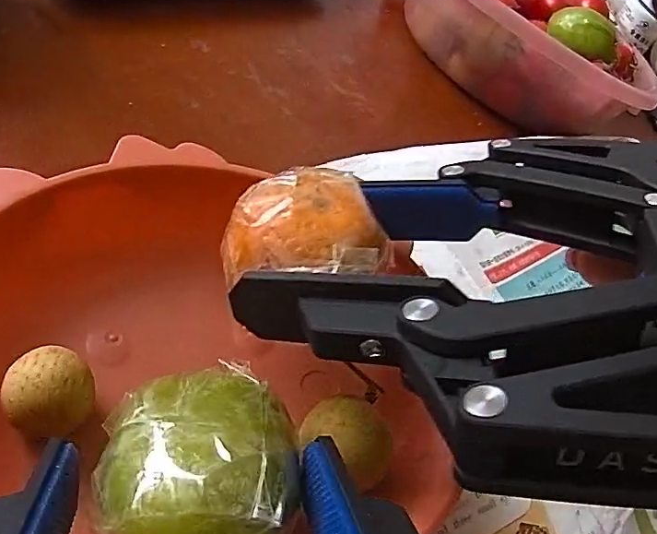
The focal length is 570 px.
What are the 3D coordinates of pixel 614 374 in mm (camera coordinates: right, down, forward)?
(50, 16, 87)

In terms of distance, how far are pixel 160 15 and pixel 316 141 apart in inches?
4.66

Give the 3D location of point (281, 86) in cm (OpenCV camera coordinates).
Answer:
(-2.0, -9.0, 27.4)

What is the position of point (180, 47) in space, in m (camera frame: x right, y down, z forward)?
(-0.070, -0.112, 0.266)

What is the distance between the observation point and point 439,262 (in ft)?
0.755

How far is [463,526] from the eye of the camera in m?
0.166

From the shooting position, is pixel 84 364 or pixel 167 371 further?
pixel 167 371

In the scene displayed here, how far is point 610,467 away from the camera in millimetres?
84

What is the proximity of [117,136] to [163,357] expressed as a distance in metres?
0.102

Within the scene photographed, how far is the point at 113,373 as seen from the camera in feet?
0.485

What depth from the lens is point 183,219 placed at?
0.579 feet

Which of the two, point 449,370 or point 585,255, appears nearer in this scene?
point 449,370

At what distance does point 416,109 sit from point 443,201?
0.163m

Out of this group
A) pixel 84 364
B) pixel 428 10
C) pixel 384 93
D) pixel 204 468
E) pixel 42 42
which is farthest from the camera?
pixel 428 10

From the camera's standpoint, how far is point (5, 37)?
22.8 centimetres

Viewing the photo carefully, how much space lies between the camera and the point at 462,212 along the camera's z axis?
16.4cm

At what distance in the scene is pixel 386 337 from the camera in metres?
0.115

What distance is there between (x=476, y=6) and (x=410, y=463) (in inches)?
9.56

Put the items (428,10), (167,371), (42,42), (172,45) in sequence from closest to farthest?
1. (167,371)
2. (42,42)
3. (172,45)
4. (428,10)

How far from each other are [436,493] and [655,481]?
0.232ft

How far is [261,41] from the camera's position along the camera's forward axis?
0.974 feet

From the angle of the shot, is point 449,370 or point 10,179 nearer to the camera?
point 449,370

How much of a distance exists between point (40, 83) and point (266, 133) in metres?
0.102
